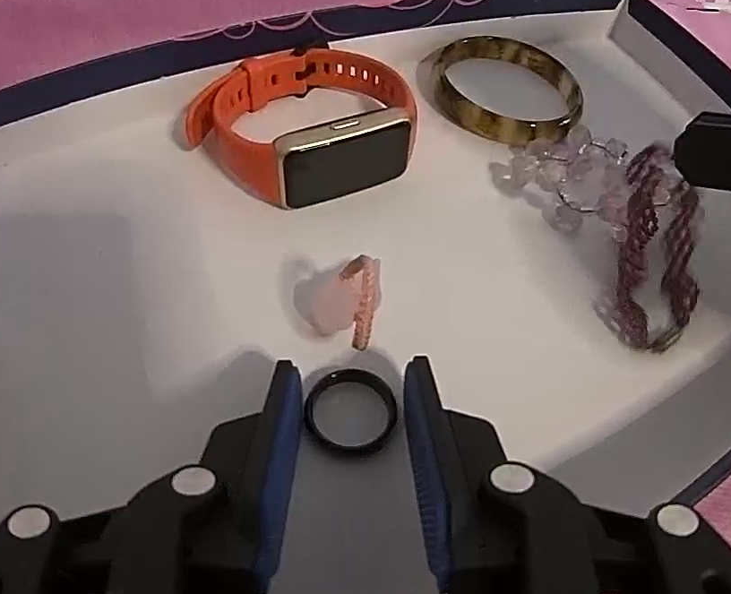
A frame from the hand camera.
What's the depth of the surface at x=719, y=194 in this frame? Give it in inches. About 7.4 in
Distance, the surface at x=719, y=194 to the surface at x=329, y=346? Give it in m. About 0.168 m
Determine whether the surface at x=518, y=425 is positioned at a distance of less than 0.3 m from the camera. Yep
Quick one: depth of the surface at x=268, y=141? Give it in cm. About 17.8 cm
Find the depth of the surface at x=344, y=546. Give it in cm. About 11.5 cm
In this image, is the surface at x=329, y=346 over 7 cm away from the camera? Yep
